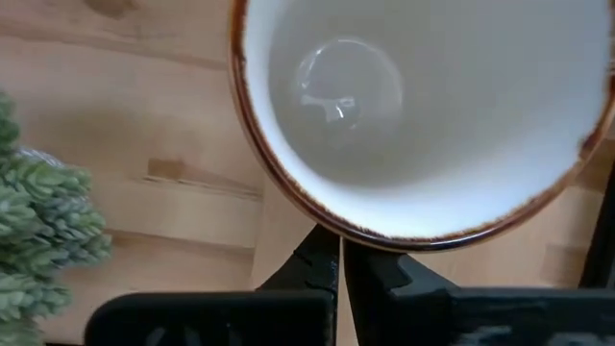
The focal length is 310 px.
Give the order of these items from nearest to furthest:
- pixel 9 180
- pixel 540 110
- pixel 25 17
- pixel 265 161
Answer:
pixel 265 161 → pixel 540 110 → pixel 9 180 → pixel 25 17

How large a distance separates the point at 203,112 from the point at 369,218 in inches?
6.98

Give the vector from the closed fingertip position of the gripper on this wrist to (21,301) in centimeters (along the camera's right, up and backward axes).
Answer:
(-13.2, -3.4, -1.9)

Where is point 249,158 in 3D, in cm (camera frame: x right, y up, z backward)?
(-4.7, 1.1, -23.0)

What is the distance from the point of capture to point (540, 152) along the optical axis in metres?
0.092

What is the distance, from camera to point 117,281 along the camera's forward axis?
231 millimetres

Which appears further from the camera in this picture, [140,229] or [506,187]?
[140,229]

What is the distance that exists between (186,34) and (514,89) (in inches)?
7.98

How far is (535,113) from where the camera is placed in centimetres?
9.7

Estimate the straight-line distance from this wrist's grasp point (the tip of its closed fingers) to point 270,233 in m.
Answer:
0.139

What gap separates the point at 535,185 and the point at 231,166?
0.618 ft

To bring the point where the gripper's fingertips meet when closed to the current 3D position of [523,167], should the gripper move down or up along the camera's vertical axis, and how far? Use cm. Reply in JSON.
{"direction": "up", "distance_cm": 2.0}

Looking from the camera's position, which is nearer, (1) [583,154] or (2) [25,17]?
(1) [583,154]

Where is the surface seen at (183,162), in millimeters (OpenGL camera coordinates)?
(-95, 8, -226)

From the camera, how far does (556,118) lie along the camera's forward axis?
0.301ft

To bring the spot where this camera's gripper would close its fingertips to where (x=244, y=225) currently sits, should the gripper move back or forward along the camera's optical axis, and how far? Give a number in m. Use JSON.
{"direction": "forward", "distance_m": 0.127}

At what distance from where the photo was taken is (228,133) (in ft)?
0.742

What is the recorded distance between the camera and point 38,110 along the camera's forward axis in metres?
0.211

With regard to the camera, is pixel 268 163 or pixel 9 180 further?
pixel 9 180

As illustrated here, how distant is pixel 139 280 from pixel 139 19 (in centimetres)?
18.7

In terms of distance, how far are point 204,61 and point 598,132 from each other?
21.5 centimetres

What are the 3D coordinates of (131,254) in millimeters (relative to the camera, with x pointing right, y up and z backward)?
(-136, -60, -230)

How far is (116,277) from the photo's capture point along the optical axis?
231mm

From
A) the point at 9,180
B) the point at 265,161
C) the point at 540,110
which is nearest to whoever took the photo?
the point at 265,161

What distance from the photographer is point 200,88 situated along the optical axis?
0.220 m

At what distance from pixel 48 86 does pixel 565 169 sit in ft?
0.934

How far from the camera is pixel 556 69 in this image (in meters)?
0.093
